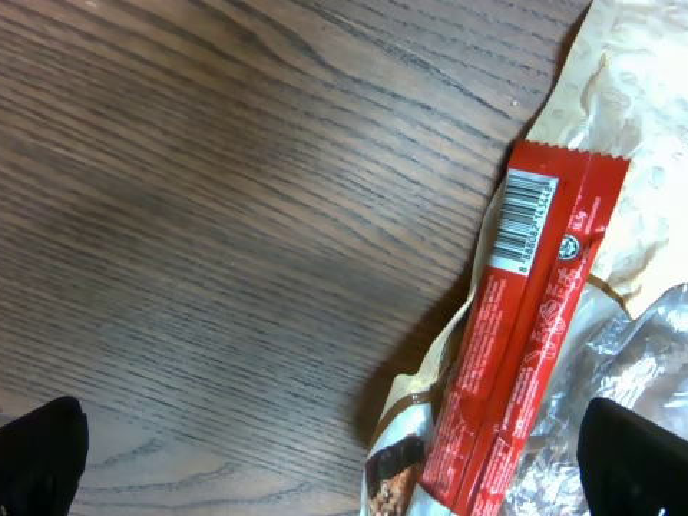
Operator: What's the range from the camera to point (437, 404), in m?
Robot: 0.172 m.
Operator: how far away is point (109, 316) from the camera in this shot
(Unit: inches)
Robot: 6.4 in.
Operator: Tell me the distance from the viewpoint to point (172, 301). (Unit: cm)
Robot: 16.3 cm.
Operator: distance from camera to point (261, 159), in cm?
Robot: 15.4 cm.
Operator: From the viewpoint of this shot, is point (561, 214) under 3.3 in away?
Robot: No.
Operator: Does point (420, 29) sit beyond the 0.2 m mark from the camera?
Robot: No.
